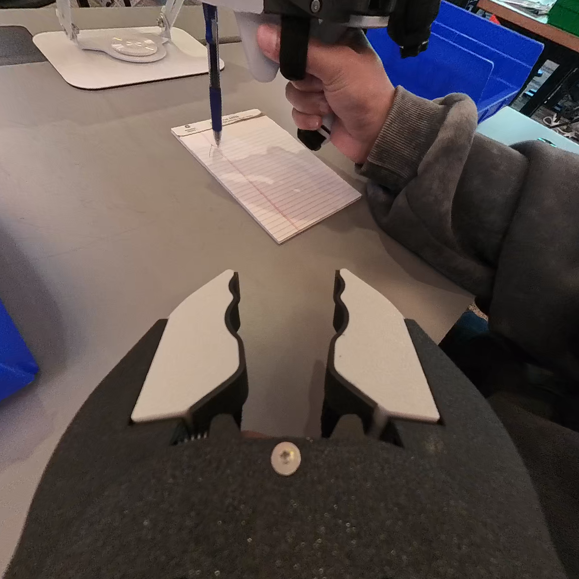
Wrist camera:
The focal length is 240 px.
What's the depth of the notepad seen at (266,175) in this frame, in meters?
0.279 metres.
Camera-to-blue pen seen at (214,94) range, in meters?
0.236 metres.
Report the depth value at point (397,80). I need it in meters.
0.371 metres.
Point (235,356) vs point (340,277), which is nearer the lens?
Point (235,356).
